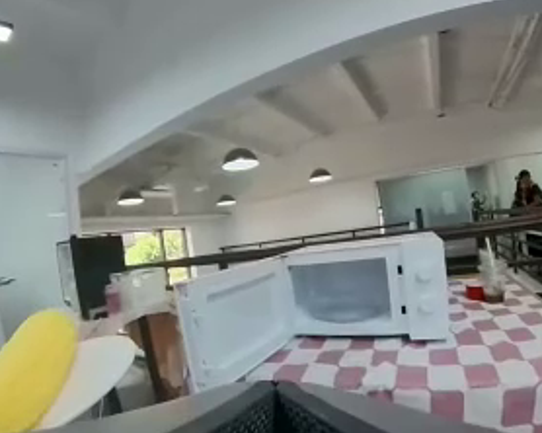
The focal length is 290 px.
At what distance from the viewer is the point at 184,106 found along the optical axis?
2261 millimetres

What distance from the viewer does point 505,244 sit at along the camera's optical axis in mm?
3937

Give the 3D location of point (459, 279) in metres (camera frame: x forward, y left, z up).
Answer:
(1.139, -0.824, -0.273)

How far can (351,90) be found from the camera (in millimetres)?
4728

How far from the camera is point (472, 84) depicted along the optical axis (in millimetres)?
4463

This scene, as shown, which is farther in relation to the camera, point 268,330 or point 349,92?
point 349,92

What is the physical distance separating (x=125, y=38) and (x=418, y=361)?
3.554m

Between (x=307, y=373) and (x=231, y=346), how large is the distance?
18.1 centimetres

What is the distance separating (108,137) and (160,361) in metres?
2.282

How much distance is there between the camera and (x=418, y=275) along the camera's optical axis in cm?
63.5

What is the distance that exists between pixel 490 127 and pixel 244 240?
5.293 m

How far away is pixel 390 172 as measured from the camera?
552.8 centimetres

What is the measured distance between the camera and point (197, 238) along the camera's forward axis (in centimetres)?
574.8

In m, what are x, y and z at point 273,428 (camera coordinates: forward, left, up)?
(0.095, -0.001, -0.079)

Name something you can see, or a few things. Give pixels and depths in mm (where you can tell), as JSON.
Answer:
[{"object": "corn", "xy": [18, 377]}, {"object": "microwave", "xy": [373, 283], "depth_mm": 742}]

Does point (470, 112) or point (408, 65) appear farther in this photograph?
point (470, 112)

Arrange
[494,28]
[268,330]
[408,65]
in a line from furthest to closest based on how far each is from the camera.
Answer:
[408,65] → [494,28] → [268,330]

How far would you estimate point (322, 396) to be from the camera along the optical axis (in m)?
0.092
